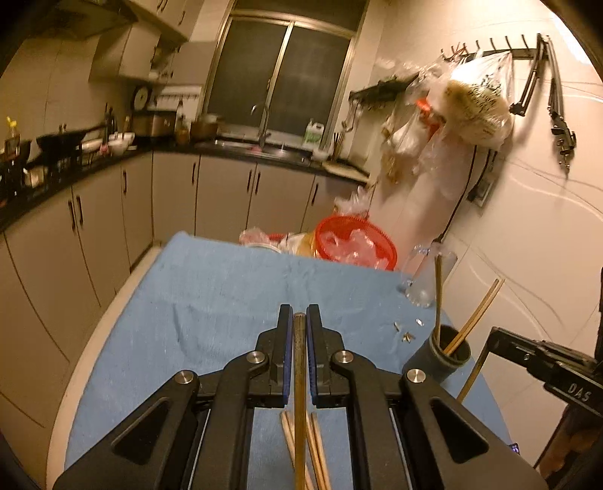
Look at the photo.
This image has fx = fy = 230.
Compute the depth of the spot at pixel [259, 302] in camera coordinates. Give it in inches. 15.8 inches.
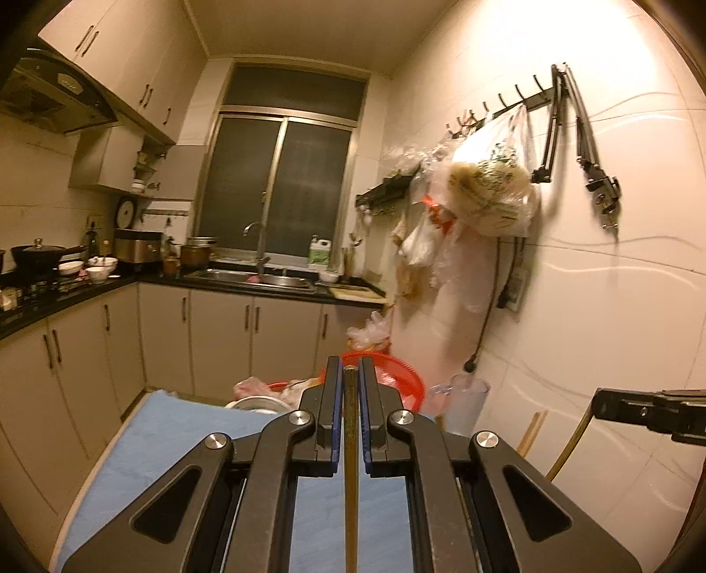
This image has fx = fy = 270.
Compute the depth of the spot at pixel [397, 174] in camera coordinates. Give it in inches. 45.3 inches.
